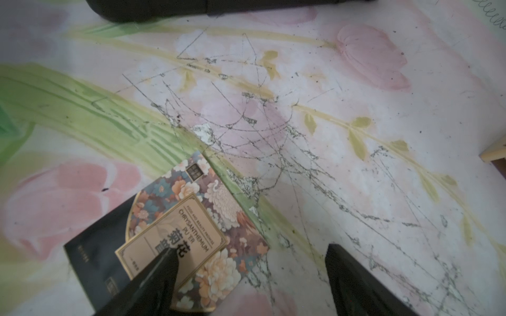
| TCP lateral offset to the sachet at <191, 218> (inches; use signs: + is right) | -1.5 |
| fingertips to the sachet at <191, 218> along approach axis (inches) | 0.9 |
